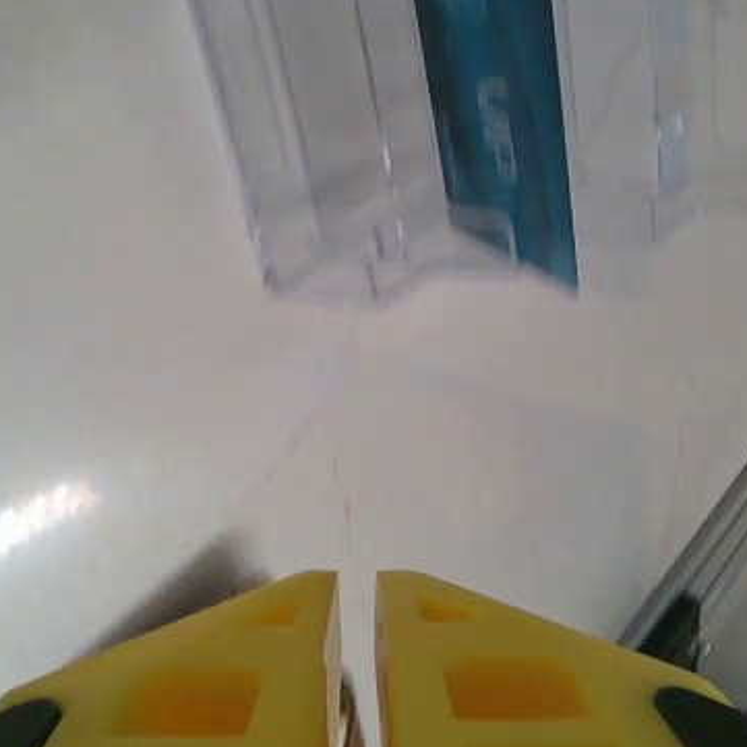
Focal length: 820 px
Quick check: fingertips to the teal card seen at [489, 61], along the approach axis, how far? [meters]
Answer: The teal card seen at [489, 61]: 0.109 meters.
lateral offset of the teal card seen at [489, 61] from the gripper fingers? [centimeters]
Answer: Estimate: 2.8 centimeters to the right.
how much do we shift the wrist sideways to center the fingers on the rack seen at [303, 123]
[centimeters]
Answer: Close to 1.3 centimeters to the left.
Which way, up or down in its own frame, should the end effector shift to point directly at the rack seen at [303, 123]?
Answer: The gripper should go up.
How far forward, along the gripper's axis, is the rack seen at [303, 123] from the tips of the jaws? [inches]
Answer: I'd say 5.2 inches.
